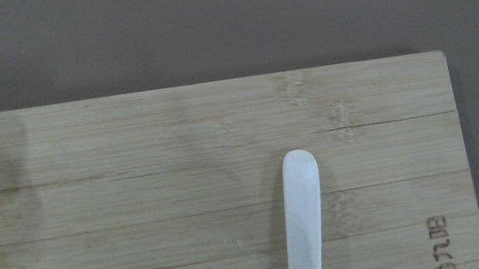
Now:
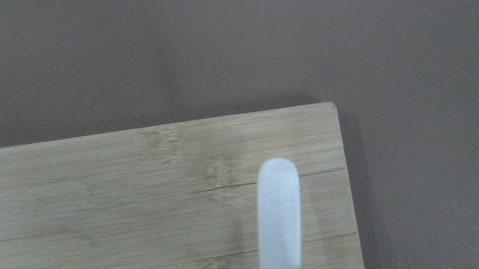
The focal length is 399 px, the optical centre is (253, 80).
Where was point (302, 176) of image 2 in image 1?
[417, 117]
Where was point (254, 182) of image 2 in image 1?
[374, 123]
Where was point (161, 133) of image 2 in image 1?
[288, 77]
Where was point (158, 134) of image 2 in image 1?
[285, 79]
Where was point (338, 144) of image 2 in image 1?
[448, 89]
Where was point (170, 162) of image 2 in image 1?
[297, 104]
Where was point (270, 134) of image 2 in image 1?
[386, 80]
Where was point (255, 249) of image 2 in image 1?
[378, 183]
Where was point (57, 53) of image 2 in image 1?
[182, 8]
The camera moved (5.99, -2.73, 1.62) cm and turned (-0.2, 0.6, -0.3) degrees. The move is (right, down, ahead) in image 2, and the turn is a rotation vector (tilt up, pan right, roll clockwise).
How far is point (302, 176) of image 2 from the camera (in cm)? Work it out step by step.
Match in image 1: (417, 117)
Lens distortion: small
Without the rotation = (417, 117) rotated by (0.2, -0.6, 0.3) degrees = (412, 116)
Disparity in x = 412 - 302 = 110 px
Pixels from centre = 412 - 253 = 159 px
Depth = (focal length × move right - pixels from centre × move ahead) / disparity = (399 × 5.99 - 159 × 1.62) / 110 = (2390.01 - 257.58) / 110 = 2132.43 / 110 = 19.4 cm
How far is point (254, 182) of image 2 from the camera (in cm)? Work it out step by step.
Match in image 1: (374, 123)
Lens distortion: small
Without the rotation = (374, 123) rotated by (0.2, -0.6, 0.3) degrees = (369, 122)
Disparity in x = 369 - 254 = 115 px
Pixels from centre = 369 - 253 = 116 px
Depth = (focal length × move right - pixels from centre × move ahead) / disparity = (399 × 5.99 - 116 × 1.62) / 115 = (2390.01 - 187.92) / 115 = 2202.09 / 115 = 19.1 cm
